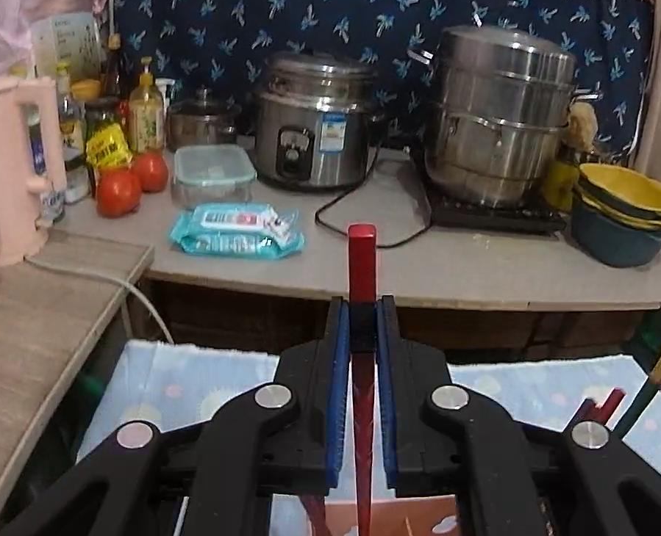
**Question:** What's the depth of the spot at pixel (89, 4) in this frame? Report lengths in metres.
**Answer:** 0.891 m

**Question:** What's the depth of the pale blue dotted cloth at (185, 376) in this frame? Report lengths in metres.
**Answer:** 0.481 m

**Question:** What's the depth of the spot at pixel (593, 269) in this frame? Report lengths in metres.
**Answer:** 0.739 m

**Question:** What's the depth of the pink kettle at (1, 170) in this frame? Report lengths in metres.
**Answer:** 0.468 m

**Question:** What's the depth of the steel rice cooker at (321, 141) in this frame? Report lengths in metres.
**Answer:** 0.829 m

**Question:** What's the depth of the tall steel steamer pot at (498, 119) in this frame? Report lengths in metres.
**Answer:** 0.717 m

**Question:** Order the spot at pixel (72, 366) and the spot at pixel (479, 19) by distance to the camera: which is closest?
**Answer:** The spot at pixel (72, 366)

